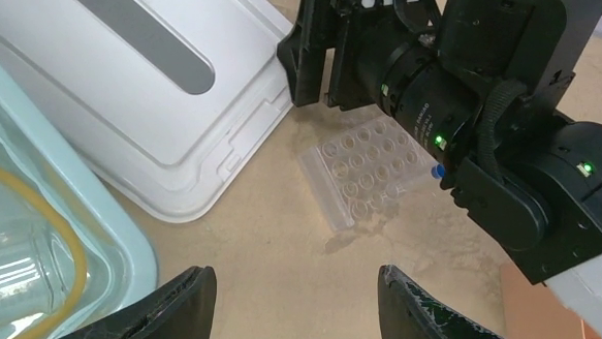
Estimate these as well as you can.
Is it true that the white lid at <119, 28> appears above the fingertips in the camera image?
Yes.
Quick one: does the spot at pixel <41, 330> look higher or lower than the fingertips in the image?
Lower.
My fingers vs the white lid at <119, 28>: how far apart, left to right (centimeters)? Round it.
Left: 15 cm.
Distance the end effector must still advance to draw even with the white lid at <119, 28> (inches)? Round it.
About 10 in.
